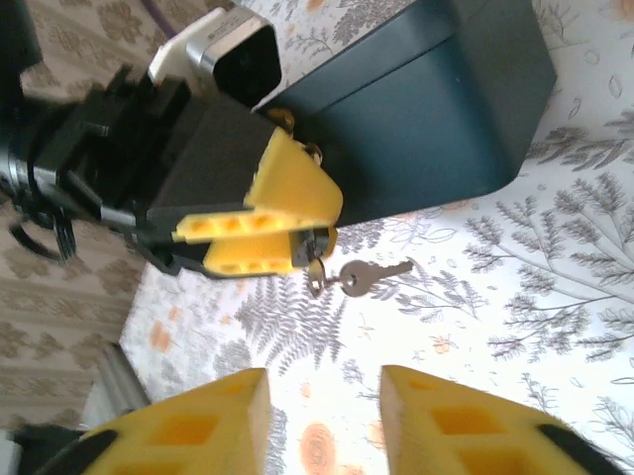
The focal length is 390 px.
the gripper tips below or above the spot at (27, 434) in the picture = Above.
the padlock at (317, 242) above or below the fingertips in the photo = Above.
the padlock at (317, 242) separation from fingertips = 7.4 centimetres.
